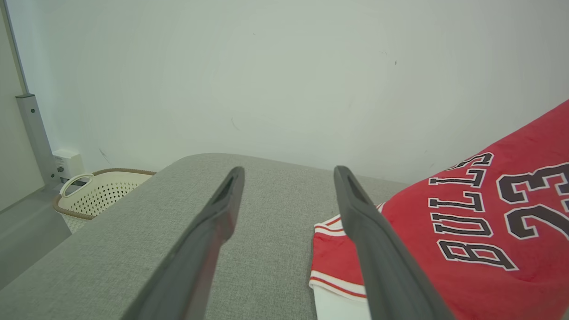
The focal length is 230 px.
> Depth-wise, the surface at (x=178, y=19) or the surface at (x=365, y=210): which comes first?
surface at (x=365, y=210)
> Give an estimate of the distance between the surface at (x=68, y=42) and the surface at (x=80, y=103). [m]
0.17
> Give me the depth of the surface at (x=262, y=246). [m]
0.25
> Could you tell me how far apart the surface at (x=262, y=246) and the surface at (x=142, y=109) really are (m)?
0.60
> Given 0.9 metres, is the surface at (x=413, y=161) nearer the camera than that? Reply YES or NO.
YES
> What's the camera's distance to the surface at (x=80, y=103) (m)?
0.66
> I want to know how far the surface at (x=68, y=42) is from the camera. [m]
0.60
